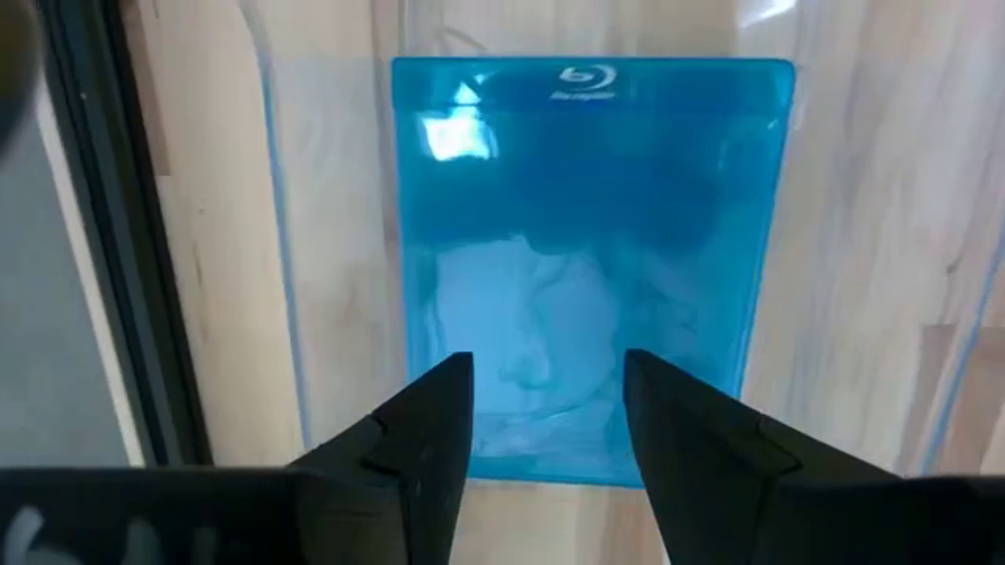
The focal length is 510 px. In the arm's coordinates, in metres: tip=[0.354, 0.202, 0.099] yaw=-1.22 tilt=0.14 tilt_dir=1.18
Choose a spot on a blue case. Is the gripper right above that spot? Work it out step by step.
Blue case: at (588, 165)
Going straight down, the gripper lands at: (557, 276)
Error right in the image ≈ 0.010 m
Error up in the image ≈ 0.042 m
Image right, in the arm's axes = (cos(yaw), sin(yaw)) = (cos(-1.22), sin(-1.22)) = (0.344, -0.939)
Image up, in the arm's axes = (-sin(yaw), cos(yaw)) = (0.939, 0.344)
Move = error right * image right + error up * image up = 0.010 * (0.344, -0.939) + 0.042 * (0.939, 0.344) = (0.043, 0.005) m
Goal = tip + move = (0.354, 0.202) + (0.043, 0.005) = (0.397, 0.207) m
Distance to move = sqrt(0.043^2 + 0.005^2) = 0.043 m
Lined up (within 0.02 m)? 0.043 >= 0.02, so no
